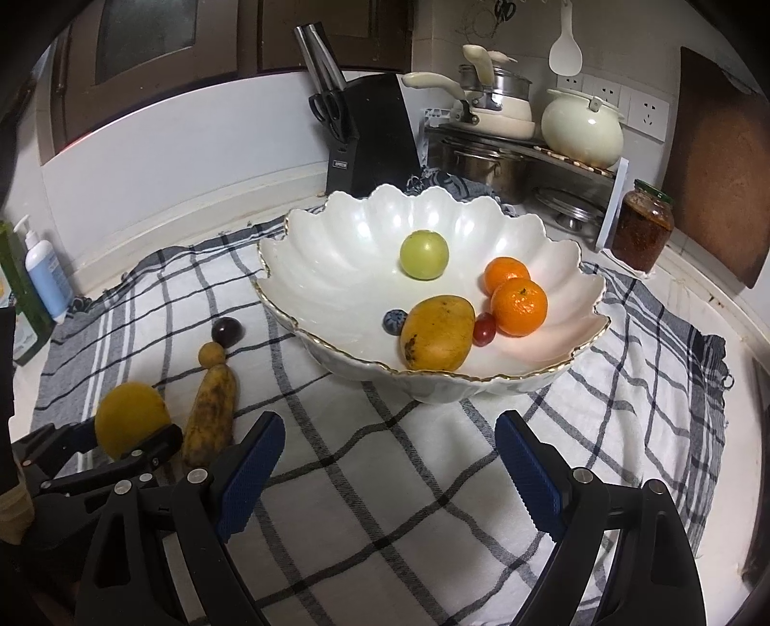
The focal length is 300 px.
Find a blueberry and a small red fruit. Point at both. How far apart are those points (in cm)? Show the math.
Blueberry: at (395, 321), depth ≈ 22.4 cm
Small red fruit: at (483, 329), depth ≈ 21.5 cm
Gap in the image plane ≈ 6.7 cm
Depth gap = 22.4 − 21.5 = 0.9 cm
Total distance = √(gap in the image plane² + depth gap²) = √(6.7² + 0.9²) = 6.8 cm
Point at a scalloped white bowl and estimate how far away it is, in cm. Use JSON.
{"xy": [336, 288], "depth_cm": 27.0}
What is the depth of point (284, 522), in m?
0.13
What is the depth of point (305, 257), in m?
0.26
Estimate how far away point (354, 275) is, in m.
0.29
